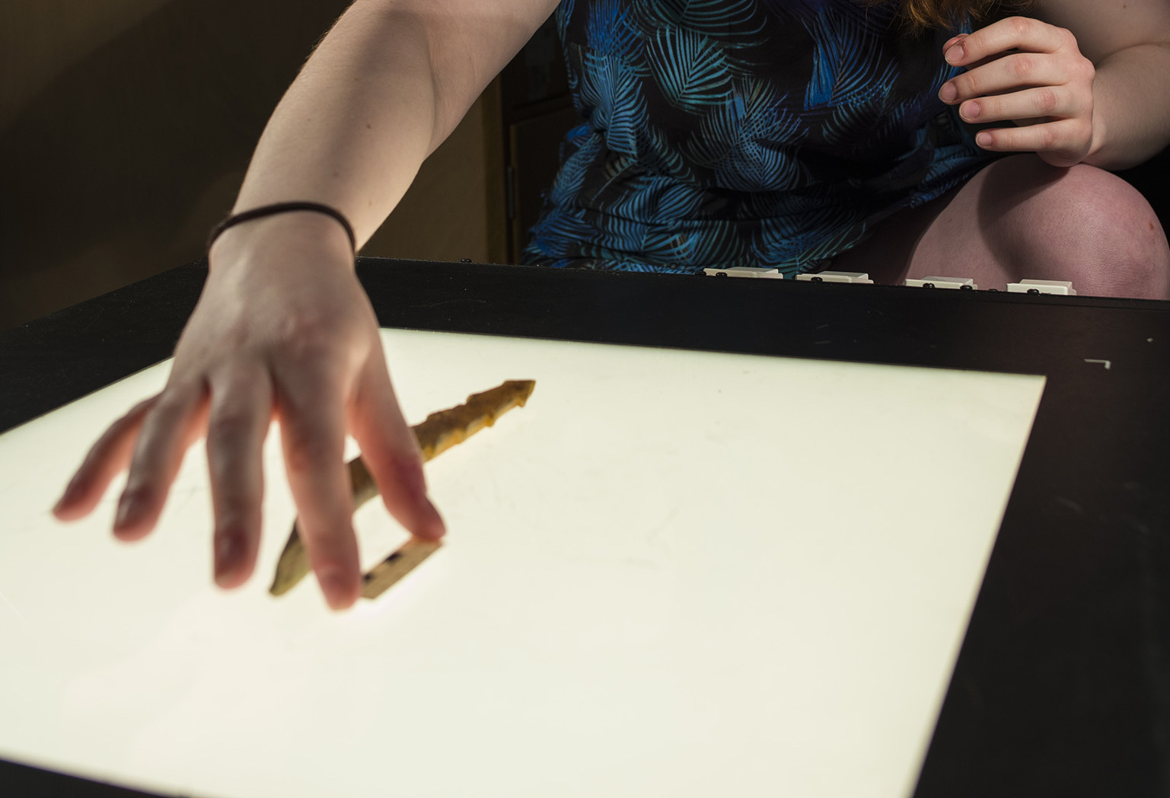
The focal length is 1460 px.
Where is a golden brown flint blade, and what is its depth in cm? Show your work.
Position in the image: (366, 489)
Edge pixels: (282, 595), (514, 379)
Span in pixels = sqrt((514 - 282)^2 + (595 - 379)^2) = 317 px
True span ≈ 14.5 cm
Depth = focal length * true span / span in pixels = 1460 * 14.5 / 317 = 66.8 cm
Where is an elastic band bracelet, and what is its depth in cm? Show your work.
Position in the image: (283, 209)
Edge pixels: (212, 228), (348, 219)
Span in pixels = sqrt((348 - 212)^2 + (228 - 219)^2) = 136 px
True span ≈ 6.1 cm
Depth = focal length * true span / span in pixels = 1460 * 6.1 / 136 = 65.5 cm
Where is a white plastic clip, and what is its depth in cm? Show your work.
Position in the image: (836, 277)
Edge pixels: (797, 276), (873, 281)
Span in pixels = sqrt((873 - 797)^2 + (281 - 276)^2) = 76 px
True span ≈ 5.0 cm
Depth = focal length * true span / span in pixels = 1460 * 5.0 / 76 = 96.1 cm
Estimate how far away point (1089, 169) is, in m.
1.037
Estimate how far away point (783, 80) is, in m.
1.105
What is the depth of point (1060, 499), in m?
0.610
